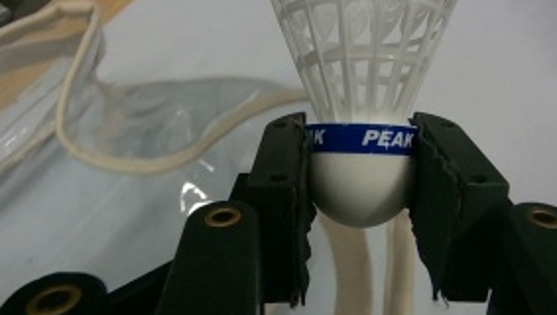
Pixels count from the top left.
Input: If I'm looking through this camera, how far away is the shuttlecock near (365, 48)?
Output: 83 mm
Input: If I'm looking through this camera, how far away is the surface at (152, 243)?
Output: 318 mm
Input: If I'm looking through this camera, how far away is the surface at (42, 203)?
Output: 341 mm
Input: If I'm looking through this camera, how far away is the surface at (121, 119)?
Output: 366 mm
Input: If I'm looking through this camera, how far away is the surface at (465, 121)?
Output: 335 mm
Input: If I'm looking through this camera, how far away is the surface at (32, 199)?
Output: 343 mm
